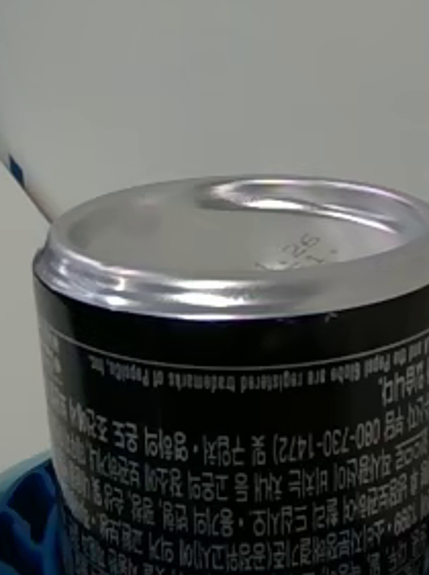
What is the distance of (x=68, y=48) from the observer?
20.47 inches

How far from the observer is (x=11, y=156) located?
2.247 feet

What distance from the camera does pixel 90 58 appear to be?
0.496 metres

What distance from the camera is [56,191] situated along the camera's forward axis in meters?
0.622

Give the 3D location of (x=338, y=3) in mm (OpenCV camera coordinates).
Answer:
(48, -111, 302)

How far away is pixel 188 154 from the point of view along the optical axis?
17.13 inches

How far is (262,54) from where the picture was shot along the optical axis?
353 mm

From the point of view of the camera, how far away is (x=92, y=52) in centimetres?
49.3

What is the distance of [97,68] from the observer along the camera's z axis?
1.623ft

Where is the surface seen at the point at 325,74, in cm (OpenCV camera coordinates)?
(4.6, -8.7, 32.3)

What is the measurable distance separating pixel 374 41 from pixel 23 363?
0.321 m

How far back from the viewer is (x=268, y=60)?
35.0 cm

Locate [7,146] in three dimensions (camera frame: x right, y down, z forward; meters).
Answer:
(-0.177, -0.121, 0.688)
